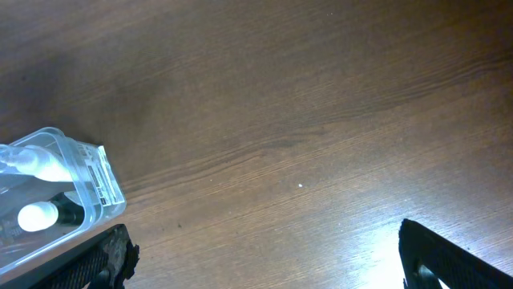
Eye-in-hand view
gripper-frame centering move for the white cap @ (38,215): left by 0.237 m; down by 0.117 m
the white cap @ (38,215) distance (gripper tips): 0.304 m
